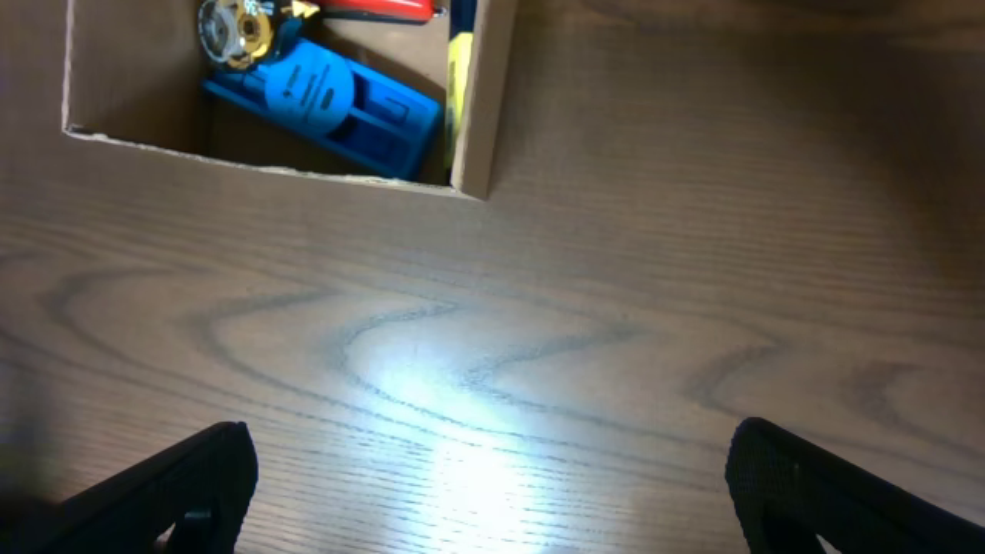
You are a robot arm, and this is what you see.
<question>how far ahead along the gripper direction is the cardboard box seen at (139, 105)
Roughly is fine.</question>
<answer>20cm.</answer>
<question>How far forward is the blue case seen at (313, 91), measured from the fingertips along where the gripper points? Roughly is fine.</question>
<answer>23cm.</answer>
<question>Relative to the hand, does the cardboard box fall on the left or right?</question>
<answer>Left.</answer>
<question>How much should the claw move across and up or down to aim at the blue case? Roughly is fine.</question>
<answer>Left by 10cm, up by 5cm.</answer>
<question>how far up or down should you move the gripper, in its own frame, to line up on the cardboard box? Roughly is fine.</question>
<answer>Up by 4cm.</answer>
